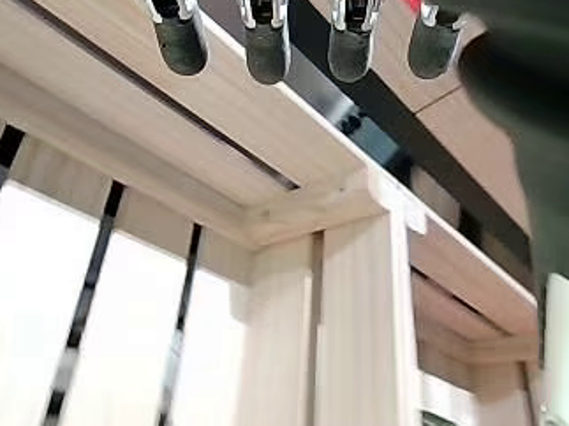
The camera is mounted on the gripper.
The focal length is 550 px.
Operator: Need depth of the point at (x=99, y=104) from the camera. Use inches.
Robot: I'd estimate 15.1 inches.
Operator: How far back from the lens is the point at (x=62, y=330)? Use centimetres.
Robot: Roughly 35.9 centimetres from the viewpoint.
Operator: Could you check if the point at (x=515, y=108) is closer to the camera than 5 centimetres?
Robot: nope
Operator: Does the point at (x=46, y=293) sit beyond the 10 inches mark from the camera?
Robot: yep
